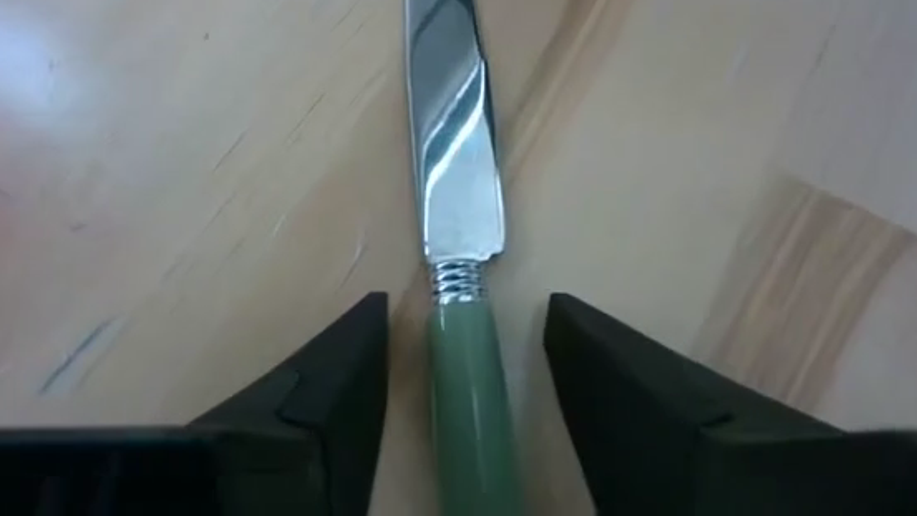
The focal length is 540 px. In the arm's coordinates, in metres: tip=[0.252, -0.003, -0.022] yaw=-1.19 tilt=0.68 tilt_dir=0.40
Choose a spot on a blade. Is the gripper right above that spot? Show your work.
Blade: pixel (453, 126)
Where the gripper would land: (472, 316)
Error right in the picture ~ -0.004 m
Error up in the picture ~ 0.034 m
Picture right, in the arm's axes = (cos(yaw), sin(yaw)) = (cos(-1.19), sin(-1.19)) = (0.372, -0.928)
Picture up, in the arm's axes = (-sin(yaw), cos(yaw)) = (0.928, 0.372)
Move = error right * picture right + error up * picture up = -0.004 * (0.372, -0.928) + 0.034 * (0.928, 0.372) = (0.030, 0.016) m
Goal = tip + move = (0.252, -0.003) + (0.030, 0.016) = (0.282, 0.013) m
Length of the move = sqrt(0.030**2 + 0.016**2) = 0.034 m
Lined up (within 0.02 m)? 0.034 >= 0.02, so no
